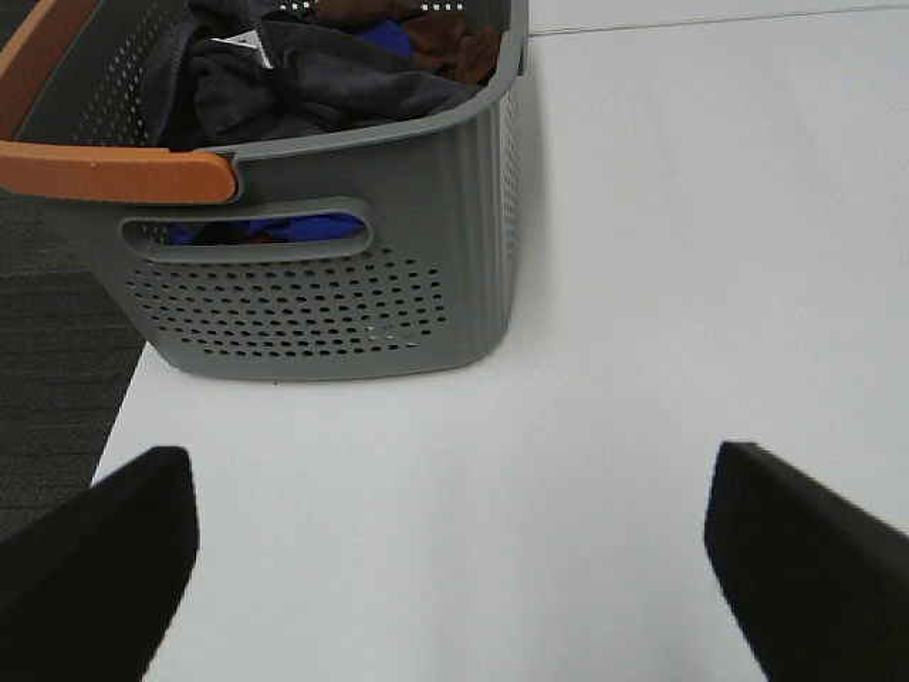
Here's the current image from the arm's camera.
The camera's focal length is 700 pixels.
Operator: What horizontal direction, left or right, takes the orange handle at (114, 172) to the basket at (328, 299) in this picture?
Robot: right
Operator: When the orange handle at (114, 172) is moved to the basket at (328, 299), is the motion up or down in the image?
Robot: down
